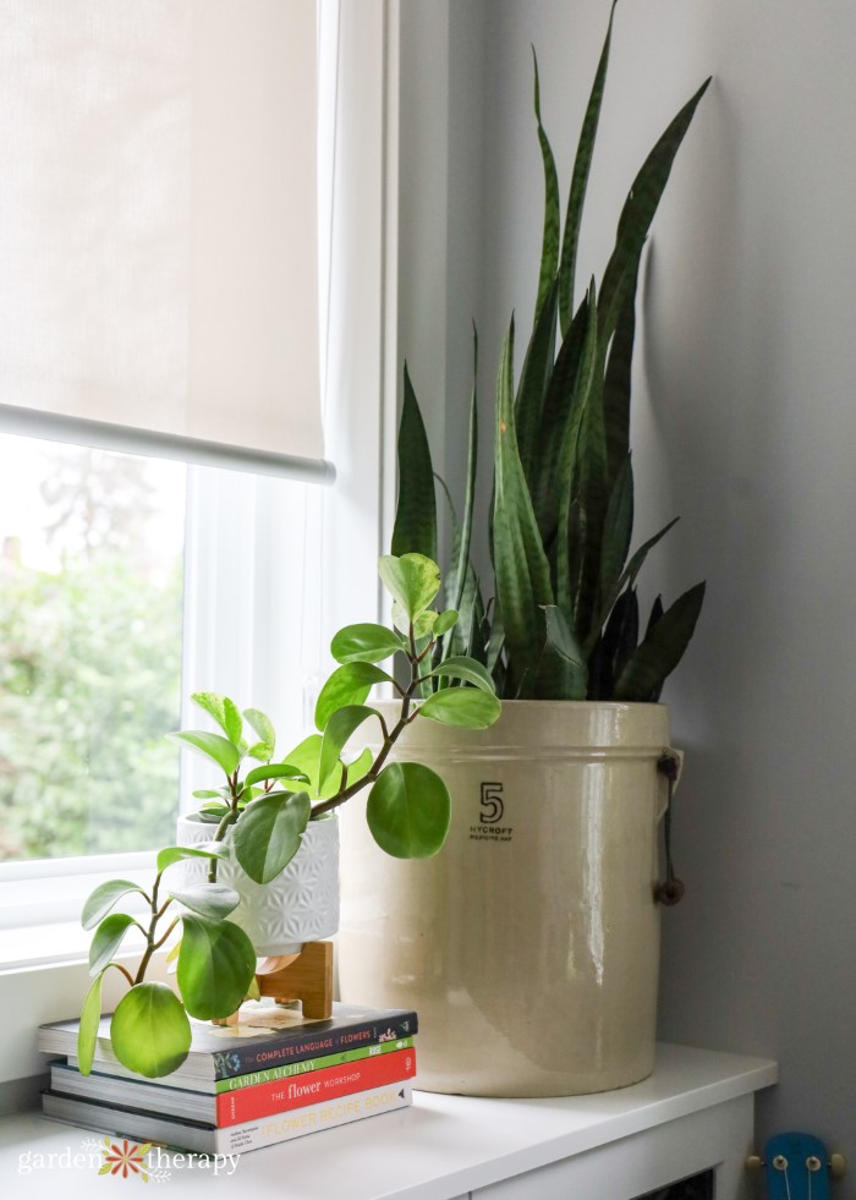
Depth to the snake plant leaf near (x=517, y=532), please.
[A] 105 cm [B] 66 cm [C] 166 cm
C
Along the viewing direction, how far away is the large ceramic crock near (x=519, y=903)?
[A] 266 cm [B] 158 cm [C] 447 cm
B
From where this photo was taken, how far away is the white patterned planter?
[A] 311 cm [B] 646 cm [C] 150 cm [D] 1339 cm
C
